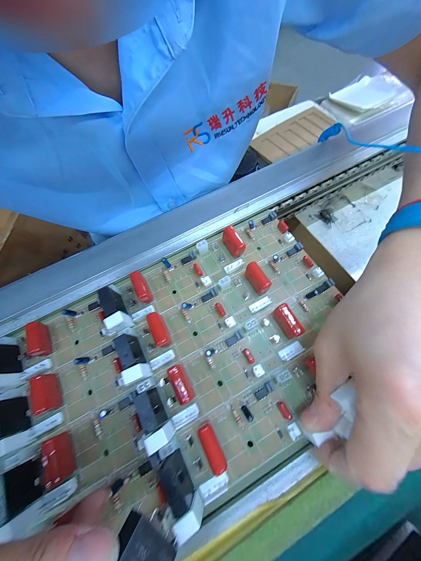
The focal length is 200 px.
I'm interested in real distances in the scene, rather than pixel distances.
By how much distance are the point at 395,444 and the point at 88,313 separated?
22.1cm

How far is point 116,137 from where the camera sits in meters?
0.17

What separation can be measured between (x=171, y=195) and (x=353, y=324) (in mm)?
207

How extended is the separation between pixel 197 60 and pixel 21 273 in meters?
0.76

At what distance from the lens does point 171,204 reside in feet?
0.78

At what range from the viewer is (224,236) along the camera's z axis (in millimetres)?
204

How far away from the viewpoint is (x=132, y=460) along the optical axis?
0.15 m

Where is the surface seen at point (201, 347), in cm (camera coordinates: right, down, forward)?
(-0.8, 5.8, 17.4)

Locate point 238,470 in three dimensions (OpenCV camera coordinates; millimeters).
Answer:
(20, 133, 142)

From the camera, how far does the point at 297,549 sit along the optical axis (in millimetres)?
116

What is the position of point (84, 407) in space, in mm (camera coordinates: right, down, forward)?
(-101, 101, 162)

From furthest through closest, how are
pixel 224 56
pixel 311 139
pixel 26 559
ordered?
pixel 311 139, pixel 224 56, pixel 26 559

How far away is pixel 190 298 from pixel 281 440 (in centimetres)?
13.0

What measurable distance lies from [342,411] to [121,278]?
0.643 ft

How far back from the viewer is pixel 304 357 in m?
0.17

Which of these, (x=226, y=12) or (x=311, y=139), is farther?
(x=311, y=139)

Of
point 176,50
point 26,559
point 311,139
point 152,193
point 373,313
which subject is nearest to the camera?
point 26,559

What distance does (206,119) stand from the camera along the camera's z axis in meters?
0.19

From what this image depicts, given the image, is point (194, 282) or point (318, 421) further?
point (194, 282)

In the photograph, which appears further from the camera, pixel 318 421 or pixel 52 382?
pixel 52 382

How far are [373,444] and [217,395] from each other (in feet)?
0.33

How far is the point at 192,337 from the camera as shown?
0.18 metres

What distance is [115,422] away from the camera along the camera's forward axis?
0.511 ft
